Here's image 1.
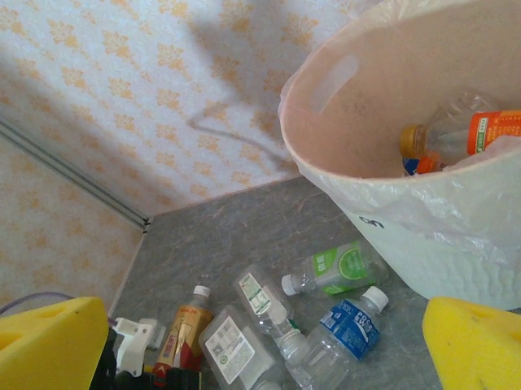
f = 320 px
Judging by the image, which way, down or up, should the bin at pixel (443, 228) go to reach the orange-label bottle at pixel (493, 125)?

up

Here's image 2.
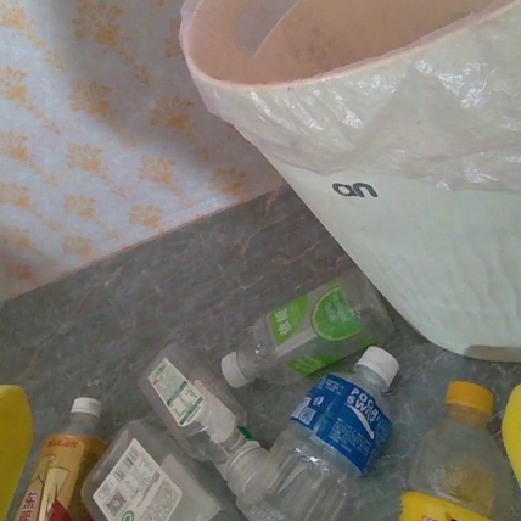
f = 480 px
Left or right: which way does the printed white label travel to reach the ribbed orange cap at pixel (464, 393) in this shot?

right

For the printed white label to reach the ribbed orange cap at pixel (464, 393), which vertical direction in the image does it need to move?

up

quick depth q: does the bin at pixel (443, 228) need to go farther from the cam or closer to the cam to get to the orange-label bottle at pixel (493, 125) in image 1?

farther

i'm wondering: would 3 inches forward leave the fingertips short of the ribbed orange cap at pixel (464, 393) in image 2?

Yes.

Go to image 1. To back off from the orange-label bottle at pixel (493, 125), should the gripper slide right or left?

left

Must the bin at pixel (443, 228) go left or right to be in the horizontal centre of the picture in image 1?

left

